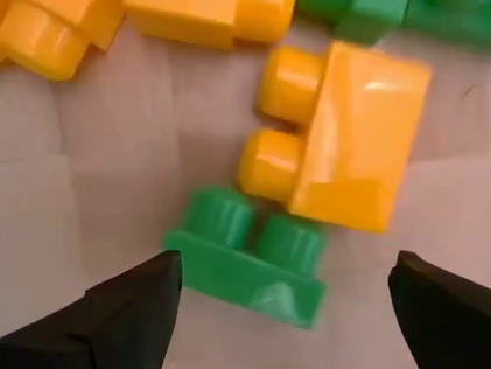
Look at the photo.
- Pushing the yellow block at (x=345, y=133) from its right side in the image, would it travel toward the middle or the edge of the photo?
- The middle
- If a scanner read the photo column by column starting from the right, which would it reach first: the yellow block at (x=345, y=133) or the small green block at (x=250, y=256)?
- The yellow block
